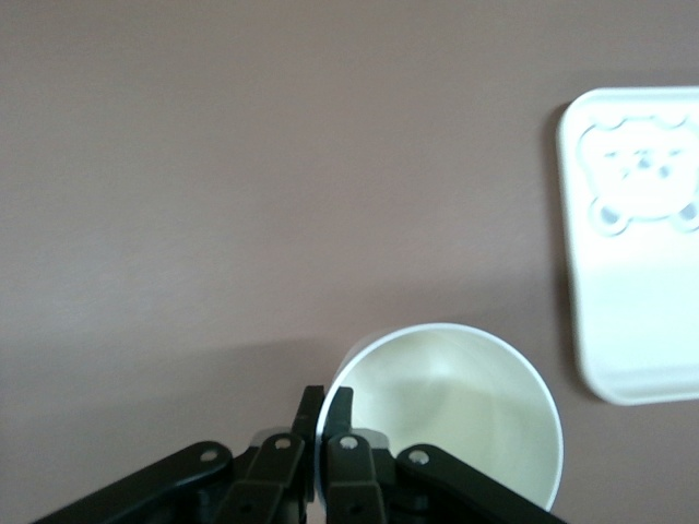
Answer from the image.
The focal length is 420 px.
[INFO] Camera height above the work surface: 287 millimeters
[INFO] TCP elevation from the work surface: 119 millimeters
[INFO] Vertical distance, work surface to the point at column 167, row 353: 0 millimeters
